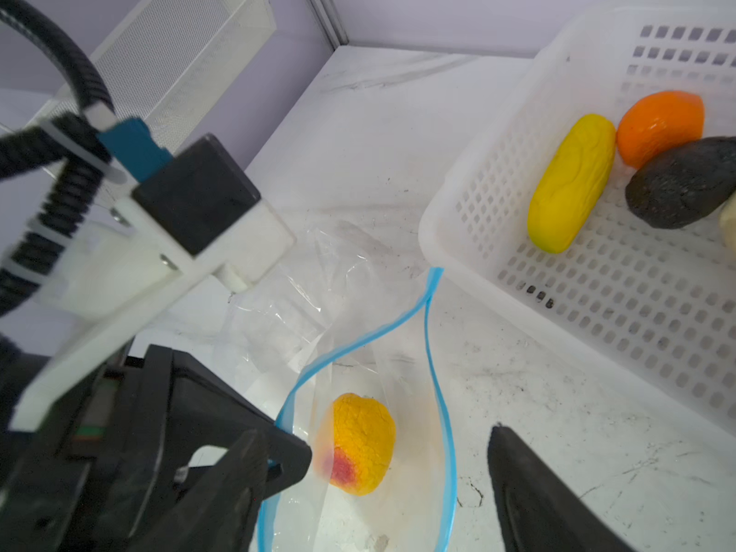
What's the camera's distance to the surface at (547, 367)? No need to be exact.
26 cm

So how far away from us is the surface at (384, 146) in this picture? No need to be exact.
44 cm

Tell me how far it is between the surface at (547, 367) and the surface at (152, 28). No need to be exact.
61 cm

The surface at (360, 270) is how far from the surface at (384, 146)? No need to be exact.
18 cm

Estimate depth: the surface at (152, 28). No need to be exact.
42 cm

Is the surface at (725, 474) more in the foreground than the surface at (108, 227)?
no

